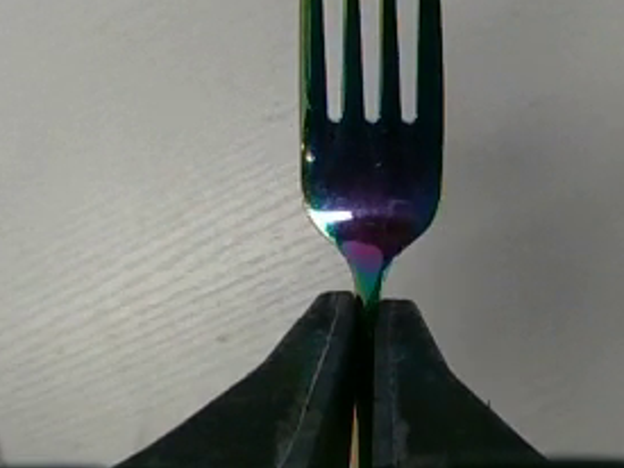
Question: is the iridescent fork at <370, 173> nearer to camera compared to the point at <543, 198>
Answer: yep

Question: is the point at <484, 305> nearer to camera compared to the point at <393, 394>
Answer: nope

Question: Please report the distance between the lens and the point at <600, 414>. [centimeters] Leave out the unit.
Answer: 21.9

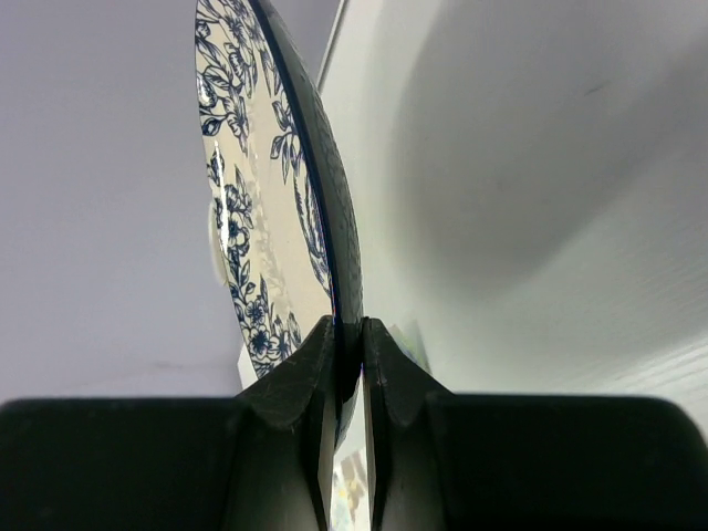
Question: is the point at <314, 135> nearer to camera compared to the point at <293, 285>
Answer: yep

Question: is the point at <668, 74> nearer to camera compared to the plate at <266, 188>
Answer: yep

Question: Please report the distance between the lens and the point at <187, 180>. [centimeters] Leave out the unit.
Answer: 55.0

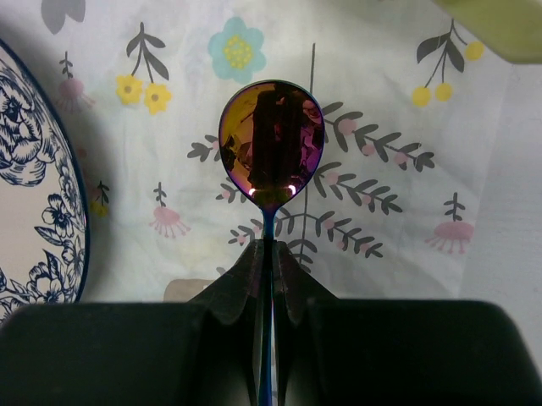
Question: is the point at <335, 45> nearer to camera compared to the point at <143, 157>
Answer: yep

Question: is the point at <407, 24> nearer to camera compared to the point at <378, 276>
Answer: yep

Question: Please report the distance between the lens and the iridescent spoon at <271, 144>. [centimeters] Leave out the unit.
Answer: 12.3

